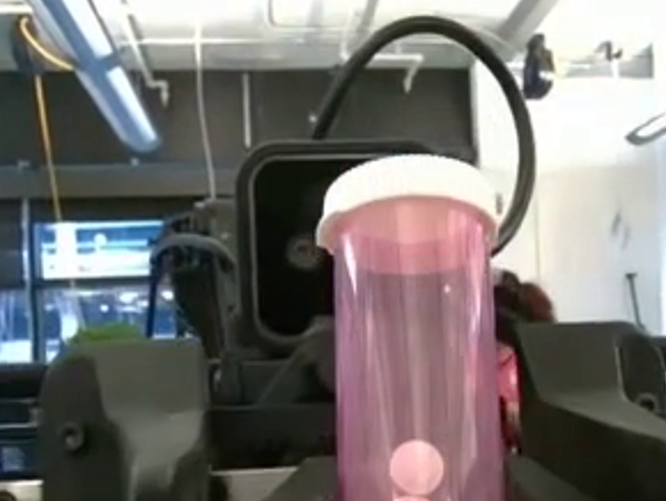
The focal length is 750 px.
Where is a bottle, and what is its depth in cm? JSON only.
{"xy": [412, 403], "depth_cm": 9.8}
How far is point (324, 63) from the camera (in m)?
4.60
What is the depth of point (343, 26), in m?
4.31
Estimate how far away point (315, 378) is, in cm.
17.3
